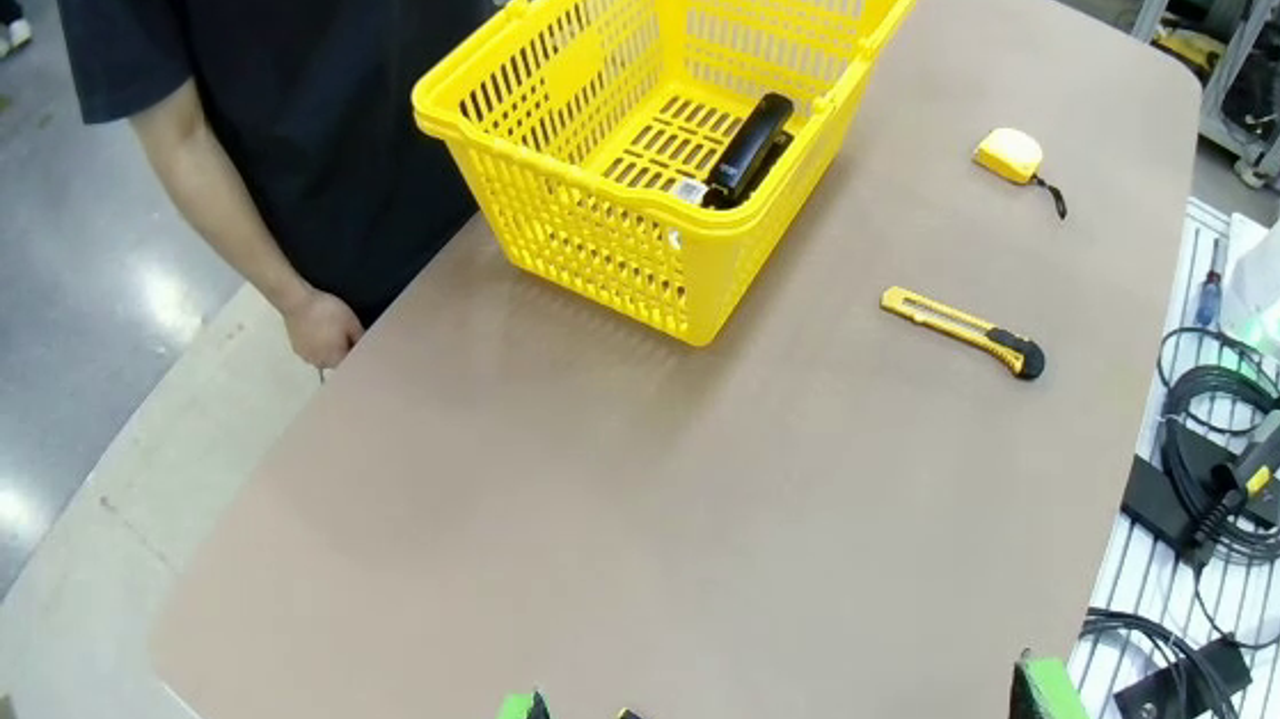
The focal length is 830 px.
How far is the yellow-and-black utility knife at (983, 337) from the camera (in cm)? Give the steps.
Real span ≈ 14.4 cm
Opposite edges: (888, 289), (1044, 368)
Span in the image = √((1044 − 888)² + (368 − 289)²) = 175 px
Distance = focal length × real span ÷ span in the image = 830 × 14.4 ÷ 175 = 68.3 cm
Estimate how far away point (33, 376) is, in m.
1.58
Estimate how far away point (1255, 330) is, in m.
0.86
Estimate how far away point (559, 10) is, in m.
0.58
